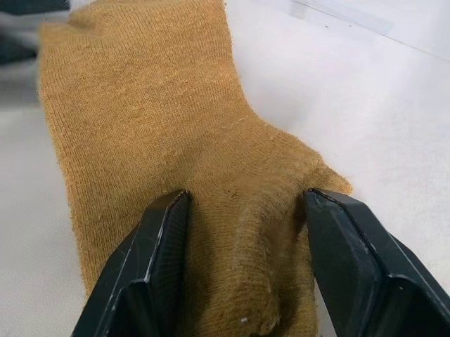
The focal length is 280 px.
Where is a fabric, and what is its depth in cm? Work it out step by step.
Position in the image: (150, 117)
Opposite edges: (61, 168), (328, 168)
Size in pixels = 328 - 61 = 267 px
Actual size ≈ 9.6 cm
Distance from the camera = focal length × actual size / size in pixels = 280 × 9.6 / 267 = 10.1 cm
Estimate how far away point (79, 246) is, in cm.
8.8
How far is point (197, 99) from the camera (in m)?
0.12
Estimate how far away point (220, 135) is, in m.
0.11
